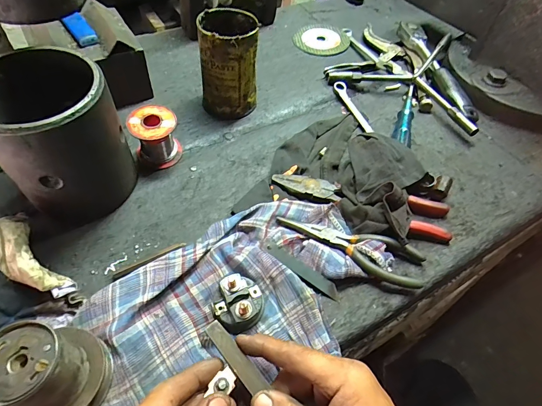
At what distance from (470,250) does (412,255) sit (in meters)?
0.071

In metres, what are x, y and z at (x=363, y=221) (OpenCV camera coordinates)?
(0.100, 0.020, 0.372)

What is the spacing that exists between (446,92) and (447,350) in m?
0.987

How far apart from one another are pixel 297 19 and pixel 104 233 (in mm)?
546

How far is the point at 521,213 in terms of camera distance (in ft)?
1.331

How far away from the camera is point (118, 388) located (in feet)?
0.910

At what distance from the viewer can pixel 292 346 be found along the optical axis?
25.4 centimetres

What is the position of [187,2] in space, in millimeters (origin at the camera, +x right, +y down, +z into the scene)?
(-132, -317, 542)

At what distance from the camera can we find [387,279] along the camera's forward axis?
0.334 metres

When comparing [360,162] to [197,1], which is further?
[197,1]

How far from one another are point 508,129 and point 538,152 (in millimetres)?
51

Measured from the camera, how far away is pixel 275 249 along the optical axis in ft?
1.134

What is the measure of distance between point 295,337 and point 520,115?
0.452 m

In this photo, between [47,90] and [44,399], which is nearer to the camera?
[44,399]

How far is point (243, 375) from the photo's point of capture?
0.257 meters

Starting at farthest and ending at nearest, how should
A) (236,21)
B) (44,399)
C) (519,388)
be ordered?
(519,388) → (236,21) → (44,399)

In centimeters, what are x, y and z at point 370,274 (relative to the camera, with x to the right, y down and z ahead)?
(9.8, 7.1, 33.8)

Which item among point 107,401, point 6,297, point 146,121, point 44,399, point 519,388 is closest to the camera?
point 44,399

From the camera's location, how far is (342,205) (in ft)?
1.246

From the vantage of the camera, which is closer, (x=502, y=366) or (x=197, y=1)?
(x=197, y=1)

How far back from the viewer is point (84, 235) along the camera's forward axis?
359mm

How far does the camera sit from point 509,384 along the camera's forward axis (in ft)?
3.652

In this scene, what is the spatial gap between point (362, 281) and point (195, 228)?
0.601 ft
